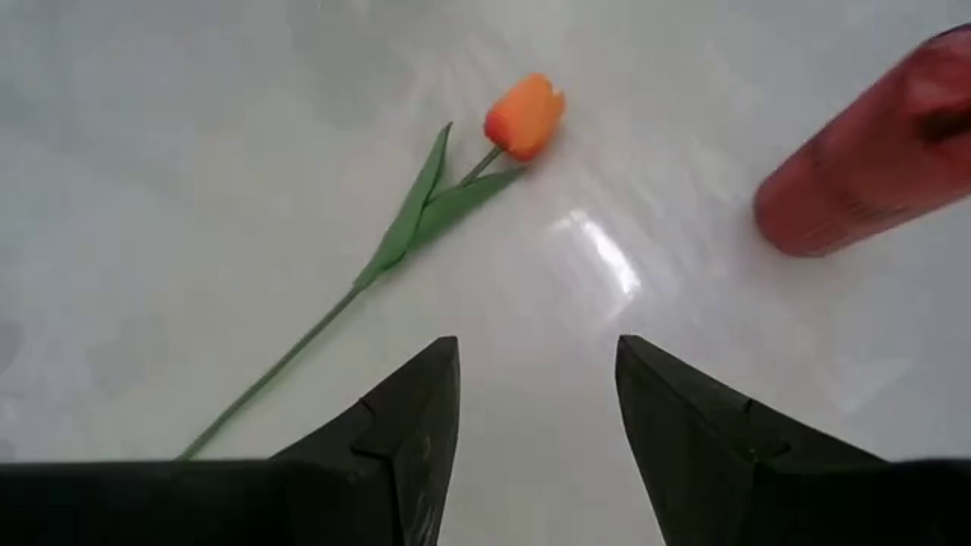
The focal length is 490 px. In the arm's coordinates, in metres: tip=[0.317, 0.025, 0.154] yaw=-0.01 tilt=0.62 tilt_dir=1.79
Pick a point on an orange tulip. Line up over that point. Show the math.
Orange tulip: at (524, 116)
Going straight down, the gripper lands at: (559, 381)
Offset right in the image ~ -0.013 m
Offset up in the image ~ 0.135 m
Image right, in the arm's axes = (cos(yaw), sin(yaw)) = (cos(-0.01), sin(-0.01)) = (1.000, -0.010)
Image up, in the arm's axes = (-sin(yaw), cos(yaw)) = (0.010, 1.000)
Move = offset right * image right + offset up * image up = -0.013 * (1.000, -0.010) + 0.135 * (0.010, 1.000) = (-0.012, 0.135) m
Goal = tip + move = (0.317, 0.025) + (-0.012, 0.135) = (0.305, 0.160) m
Length of the move = sqrt((-0.012)**2 + 0.135**2) = 0.136 m
Lined up before the move (within 0.02 m)? 0.136 >= 0.02, so no
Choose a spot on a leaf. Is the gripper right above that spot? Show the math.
Leaf: at (399, 234)
Going straight down, the gripper lands at: (559, 381)
Offset right in the image ~ -0.084 m
Offset up in the image ~ 0.078 m
Image right, in the arm's axes = (cos(yaw), sin(yaw)) = (cos(-0.01), sin(-0.01)) = (1.000, -0.010)
Image up, in the arm's axes = (-sin(yaw), cos(yaw)) = (0.010, 1.000)
Move = offset right * image right + offset up * image up = -0.084 * (1.000, -0.010) + 0.078 * (0.010, 1.000) = (-0.083, 0.079) m
Goal = tip + move = (0.317, 0.025) + (-0.083, 0.079) = (0.234, 0.104) m
Length of the move = sqrt((-0.083)**2 + 0.079**2) = 0.115 m
Lined up (within 0.02 m)? 0.115 >= 0.02, so no
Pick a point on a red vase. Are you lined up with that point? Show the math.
Red vase: at (877, 172)
Going straight down, the gripper lands at: (559, 381)
Offset right in the image ~ 0.117 m
Offset up in the image ~ 0.070 m
Image right, in the arm's axes = (cos(yaw), sin(yaw)) = (cos(-0.01), sin(-0.01)) = (1.000, -0.010)
Image up, in the arm's axes = (-sin(yaw), cos(yaw)) = (0.010, 1.000)
Move = offset right * image right + offset up * image up = 0.117 * (1.000, -0.010) + 0.070 * (0.010, 1.000) = (0.118, 0.069) m
Goal = tip + move = (0.317, 0.025) + (0.118, 0.069) = (0.435, 0.094) m
Length of the move = sqrt(0.118**2 + 0.069**2) = 0.137 m
Lined up (within 0.02 m)? 0.137 >= 0.02, so no
